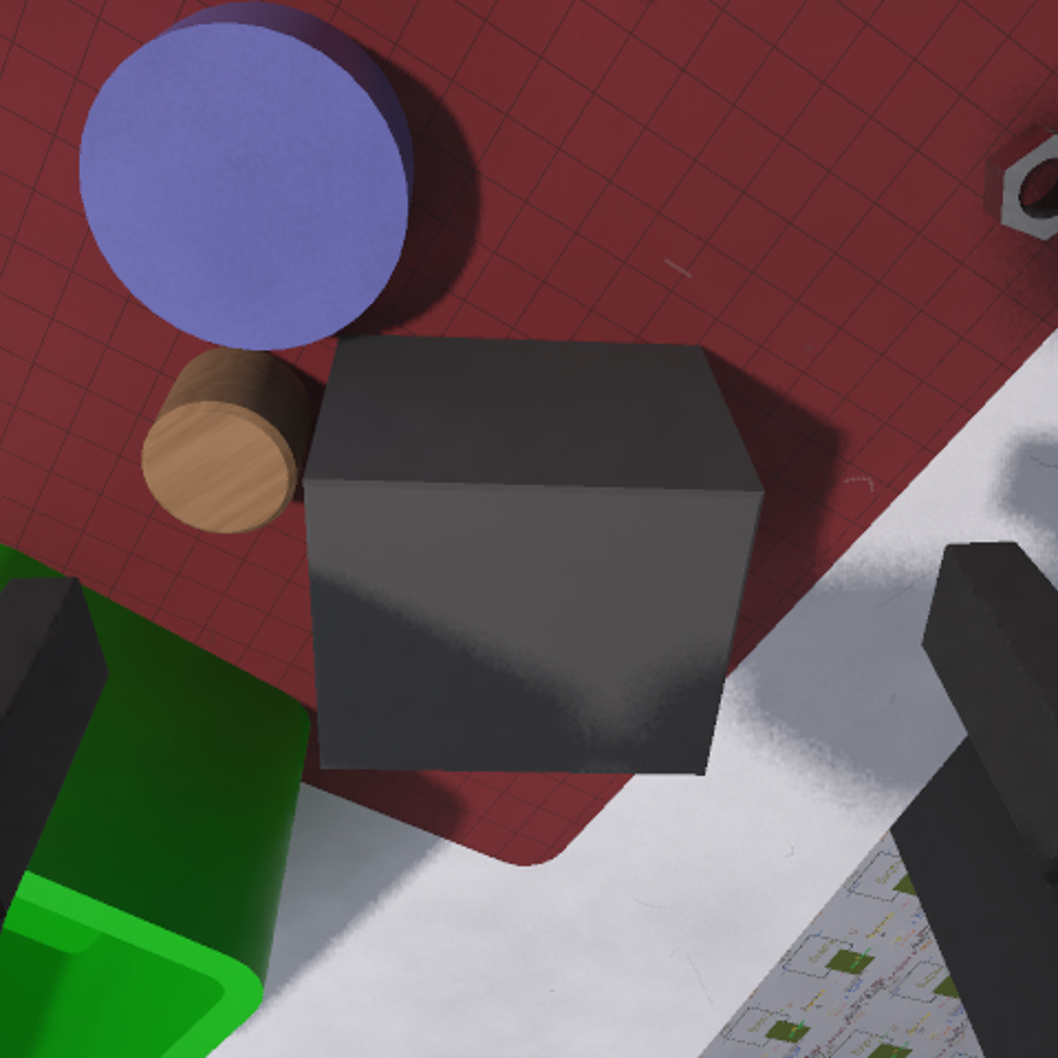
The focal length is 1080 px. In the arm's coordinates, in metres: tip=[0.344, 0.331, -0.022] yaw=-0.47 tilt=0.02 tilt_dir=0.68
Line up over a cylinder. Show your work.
Cylinder: pixel (228, 441)
Spot straight below the gripper: (505, 502)
Error right in the picture ≈ -0.048 m
Error up in the picture ≈ -0.003 m
Picture right, in the arm's axes = (cos(yaw), sin(yaw)) = (cos(-0.47), sin(-0.47)) = (0.892, -0.453)
Picture up, in the arm's axes = (-sin(yaw), cos(yaw)) = (0.453, 0.892)
Move = error right · picture right + error up · picture up = -0.048 · (0.892, -0.453) + (-0.003) · (0.453, 0.892) = (-0.044, 0.019) m
Goal = tip + move = (0.344, 0.331) + (-0.044, 0.019) = (0.300, 0.350) m
Length of the move = √((-0.044)² + 0.019²) = 0.048 m
Lined up already (within 0.02 m)? 0.048 ≥ 0.02, so no
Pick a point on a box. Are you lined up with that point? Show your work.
Box: pixel (523, 556)
Spot straight below the gripper: (505, 502)
Error right in the picture ≈ 0.003 m
Error up in the picture ≈ -0.010 m
Picture right, in the arm's axes = (cos(yaw), sin(yaw)) = (cos(-0.47), sin(-0.47)) = (0.892, -0.453)
Picture up, in the arm's axes = (-sin(yaw), cos(yaw)) = (0.453, 0.892)
Move = error right · picture right + error up · picture up = 0.003 · (0.892, -0.453) + (-0.010) · (0.453, 0.892) = (-0.002, -0.010) m
Goal = tip + move = (0.344, 0.331) + (-0.002, -0.010) = (0.342, 0.321) m
Length of the move = √((-0.002)² + (-0.010)²) = 0.010 m
Lined up (within 0.02 m)? 0.010 < 0.02, so yes
